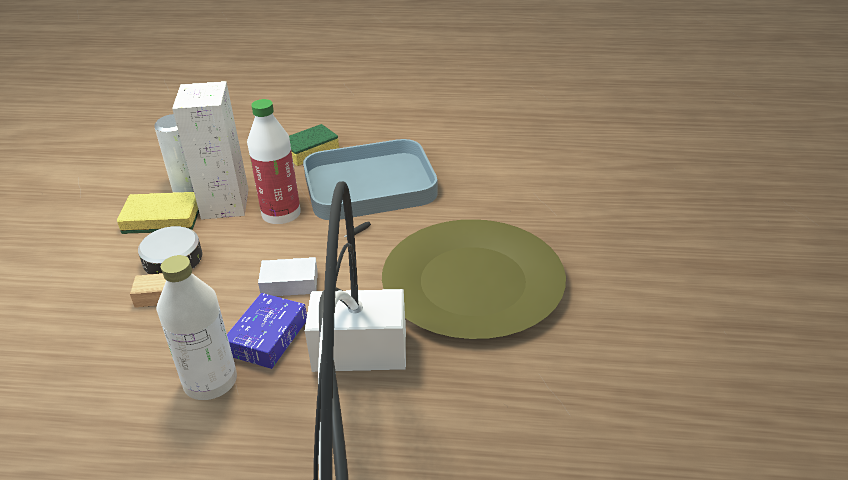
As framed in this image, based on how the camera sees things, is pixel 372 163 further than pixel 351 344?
Yes

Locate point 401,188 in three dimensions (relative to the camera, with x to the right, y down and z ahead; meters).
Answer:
(-0.037, -0.085, 1.213)

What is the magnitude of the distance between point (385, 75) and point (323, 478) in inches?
45.14

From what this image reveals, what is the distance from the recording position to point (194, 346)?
2.683 feet

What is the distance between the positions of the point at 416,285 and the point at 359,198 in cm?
23.9

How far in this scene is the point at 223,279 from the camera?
1046 mm

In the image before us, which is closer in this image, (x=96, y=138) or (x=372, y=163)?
(x=372, y=163)

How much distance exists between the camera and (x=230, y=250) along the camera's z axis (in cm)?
109.8

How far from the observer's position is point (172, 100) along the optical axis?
149.5cm

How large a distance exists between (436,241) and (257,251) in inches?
10.49

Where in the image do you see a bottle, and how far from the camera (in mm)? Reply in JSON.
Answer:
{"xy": [272, 166], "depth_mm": 1084}

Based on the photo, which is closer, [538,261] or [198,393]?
[198,393]

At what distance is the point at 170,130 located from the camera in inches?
44.28

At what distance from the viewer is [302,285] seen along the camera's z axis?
1006mm

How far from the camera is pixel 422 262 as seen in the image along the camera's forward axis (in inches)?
41.51

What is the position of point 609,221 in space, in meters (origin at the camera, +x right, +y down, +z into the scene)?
(0.285, -0.028, 1.131)

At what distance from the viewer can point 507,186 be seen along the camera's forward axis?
47.82 inches

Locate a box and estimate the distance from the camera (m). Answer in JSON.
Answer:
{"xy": [211, 149], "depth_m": 1.089}

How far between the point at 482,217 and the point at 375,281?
0.712 ft
